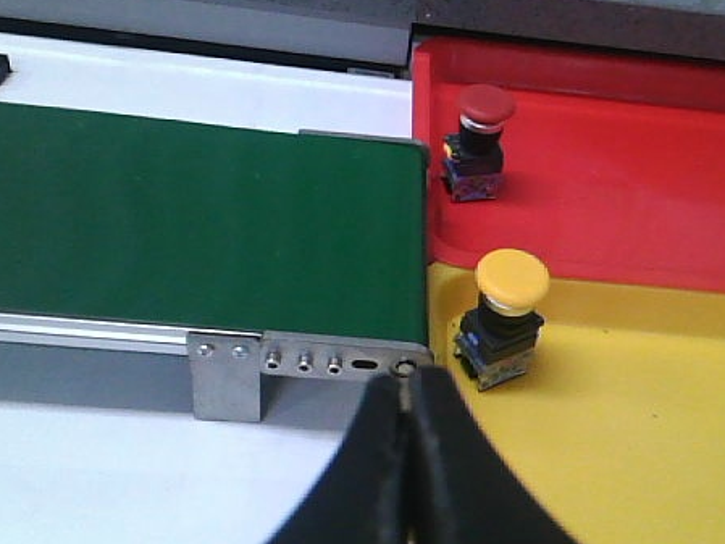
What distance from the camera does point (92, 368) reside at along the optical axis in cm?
43.4

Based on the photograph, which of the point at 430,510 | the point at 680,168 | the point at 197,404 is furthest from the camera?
the point at 680,168

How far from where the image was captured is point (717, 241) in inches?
20.92

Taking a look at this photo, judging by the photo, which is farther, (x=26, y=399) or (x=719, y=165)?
(x=719, y=165)

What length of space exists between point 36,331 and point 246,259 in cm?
9.9

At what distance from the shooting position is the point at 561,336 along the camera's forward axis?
0.467 meters

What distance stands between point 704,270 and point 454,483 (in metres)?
0.479

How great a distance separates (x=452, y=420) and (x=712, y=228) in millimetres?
503

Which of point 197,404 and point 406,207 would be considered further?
point 406,207

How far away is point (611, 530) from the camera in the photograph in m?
0.388

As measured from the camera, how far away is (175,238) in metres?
0.406

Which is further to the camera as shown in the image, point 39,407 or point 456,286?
point 456,286

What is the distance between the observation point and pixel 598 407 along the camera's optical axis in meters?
0.435

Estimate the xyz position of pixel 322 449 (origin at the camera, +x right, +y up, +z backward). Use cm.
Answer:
(-2.0, -8.9, -41.2)

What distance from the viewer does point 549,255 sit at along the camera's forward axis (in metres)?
0.510

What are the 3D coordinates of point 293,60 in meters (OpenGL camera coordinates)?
(-0.057, 0.173, -0.646)

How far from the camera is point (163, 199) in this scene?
423 millimetres

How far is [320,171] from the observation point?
1.473ft

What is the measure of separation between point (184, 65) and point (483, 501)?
1.972 ft

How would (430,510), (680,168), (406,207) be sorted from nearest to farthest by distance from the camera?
(430,510) → (406,207) → (680,168)

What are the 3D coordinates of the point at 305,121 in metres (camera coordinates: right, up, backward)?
(-0.043, 0.113, -0.594)

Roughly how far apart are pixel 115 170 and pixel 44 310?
0.098 m

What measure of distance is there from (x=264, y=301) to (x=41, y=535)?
0.460 ft
